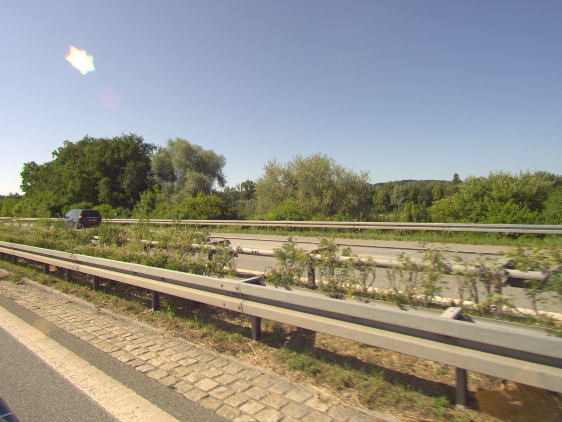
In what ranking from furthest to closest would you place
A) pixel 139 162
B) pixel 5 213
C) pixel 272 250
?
pixel 5 213
pixel 139 162
pixel 272 250

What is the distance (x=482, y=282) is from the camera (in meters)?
3.16

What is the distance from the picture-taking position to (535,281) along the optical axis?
3.08 m

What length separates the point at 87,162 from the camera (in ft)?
193

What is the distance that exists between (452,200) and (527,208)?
4530mm

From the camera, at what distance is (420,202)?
2254cm

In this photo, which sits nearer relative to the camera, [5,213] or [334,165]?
[334,165]

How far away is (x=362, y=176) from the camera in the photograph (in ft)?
112

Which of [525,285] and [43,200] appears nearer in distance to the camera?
[525,285]

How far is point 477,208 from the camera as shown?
2127cm

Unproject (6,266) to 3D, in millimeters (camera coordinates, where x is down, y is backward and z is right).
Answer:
(1525, -9375, -7753)

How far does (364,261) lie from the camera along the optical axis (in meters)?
3.94

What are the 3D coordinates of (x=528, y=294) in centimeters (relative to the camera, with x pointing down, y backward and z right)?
(65, -297, 198)

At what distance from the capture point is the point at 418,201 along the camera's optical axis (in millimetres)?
22604

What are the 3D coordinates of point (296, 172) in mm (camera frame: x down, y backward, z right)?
(-3829, -35819, 1574)

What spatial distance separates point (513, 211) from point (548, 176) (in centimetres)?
595

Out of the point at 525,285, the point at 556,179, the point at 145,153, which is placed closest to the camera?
the point at 525,285

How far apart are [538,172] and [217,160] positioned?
50.3 m

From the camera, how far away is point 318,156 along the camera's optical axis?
37777 millimetres

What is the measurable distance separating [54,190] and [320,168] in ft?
170

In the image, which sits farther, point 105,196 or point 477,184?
point 105,196

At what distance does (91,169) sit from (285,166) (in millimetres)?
37753

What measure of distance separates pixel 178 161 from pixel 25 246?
157 feet
